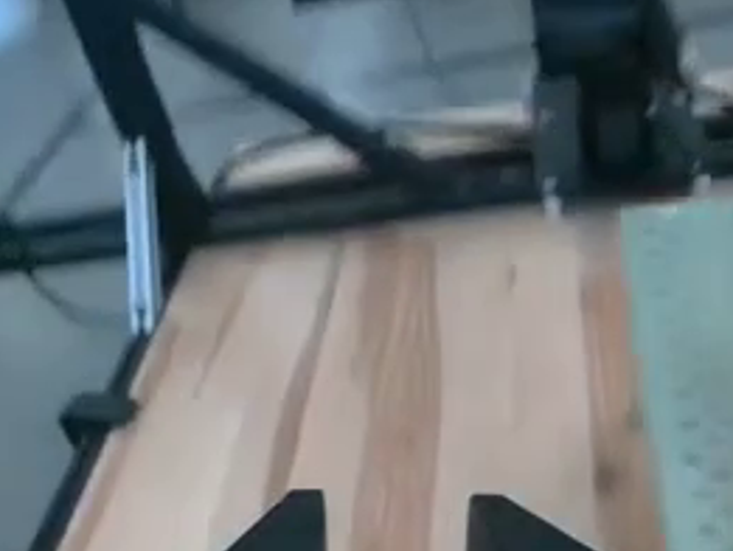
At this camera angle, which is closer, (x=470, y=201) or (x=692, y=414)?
(x=692, y=414)

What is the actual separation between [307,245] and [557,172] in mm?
208

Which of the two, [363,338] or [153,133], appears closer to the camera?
[363,338]

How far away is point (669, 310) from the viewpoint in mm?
388

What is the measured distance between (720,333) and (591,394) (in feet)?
0.604

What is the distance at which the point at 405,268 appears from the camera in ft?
2.310

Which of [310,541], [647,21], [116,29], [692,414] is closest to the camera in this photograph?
[310,541]

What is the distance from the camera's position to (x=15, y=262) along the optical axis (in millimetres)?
839

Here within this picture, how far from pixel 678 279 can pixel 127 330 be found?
471mm

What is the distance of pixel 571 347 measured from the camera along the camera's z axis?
23.18 inches

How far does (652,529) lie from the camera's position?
0.460m

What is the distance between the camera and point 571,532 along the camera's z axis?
47.0cm

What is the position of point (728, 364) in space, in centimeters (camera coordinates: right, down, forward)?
(13.9, 3.5, 35.6)

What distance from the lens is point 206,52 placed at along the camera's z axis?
2.386 feet

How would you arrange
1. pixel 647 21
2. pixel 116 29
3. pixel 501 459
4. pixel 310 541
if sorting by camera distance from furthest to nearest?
pixel 116 29 > pixel 647 21 > pixel 501 459 > pixel 310 541

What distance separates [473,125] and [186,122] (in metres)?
0.271

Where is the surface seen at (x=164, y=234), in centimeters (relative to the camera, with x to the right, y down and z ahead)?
(-18.0, -3.5, 80.0)

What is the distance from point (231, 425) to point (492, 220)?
273 millimetres

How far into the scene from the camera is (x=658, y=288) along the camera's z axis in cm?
40.2

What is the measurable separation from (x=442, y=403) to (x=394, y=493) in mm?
77

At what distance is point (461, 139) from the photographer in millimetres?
840

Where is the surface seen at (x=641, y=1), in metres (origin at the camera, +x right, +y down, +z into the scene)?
(0.175, -0.174, 0.613)
